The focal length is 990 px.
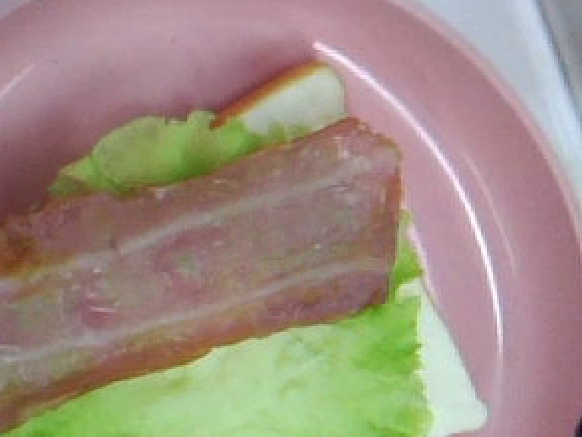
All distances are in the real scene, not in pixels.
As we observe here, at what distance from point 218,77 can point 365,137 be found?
4.4 centimetres

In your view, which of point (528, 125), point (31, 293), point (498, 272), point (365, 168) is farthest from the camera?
point (498, 272)

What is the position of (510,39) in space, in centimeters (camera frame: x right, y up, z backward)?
(6.4, 5.3, -30.5)

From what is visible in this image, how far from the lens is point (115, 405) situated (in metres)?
0.232

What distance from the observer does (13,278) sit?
0.217 m

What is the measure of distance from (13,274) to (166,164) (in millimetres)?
46

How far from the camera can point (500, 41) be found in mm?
304

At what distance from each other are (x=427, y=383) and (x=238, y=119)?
0.086 metres

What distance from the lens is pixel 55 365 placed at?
0.219 meters

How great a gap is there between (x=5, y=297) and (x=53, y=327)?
1.3cm

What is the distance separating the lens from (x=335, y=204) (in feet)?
0.785

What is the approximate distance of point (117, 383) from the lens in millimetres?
231

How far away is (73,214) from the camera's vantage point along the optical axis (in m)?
0.222

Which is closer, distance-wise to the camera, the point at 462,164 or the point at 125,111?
the point at 125,111

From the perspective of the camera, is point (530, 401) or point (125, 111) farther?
point (530, 401)

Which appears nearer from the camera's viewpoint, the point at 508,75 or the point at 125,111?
the point at 125,111

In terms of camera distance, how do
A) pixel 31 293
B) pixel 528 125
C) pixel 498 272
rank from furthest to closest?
1. pixel 498 272
2. pixel 528 125
3. pixel 31 293

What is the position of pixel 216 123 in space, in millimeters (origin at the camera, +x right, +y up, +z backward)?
(-18, 24, -246)

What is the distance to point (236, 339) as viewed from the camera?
9.25 inches

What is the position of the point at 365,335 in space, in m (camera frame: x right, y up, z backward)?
(0.019, -0.030, -0.257)

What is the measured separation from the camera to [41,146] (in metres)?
0.245

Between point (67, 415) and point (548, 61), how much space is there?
178 millimetres

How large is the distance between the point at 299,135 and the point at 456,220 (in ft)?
0.205
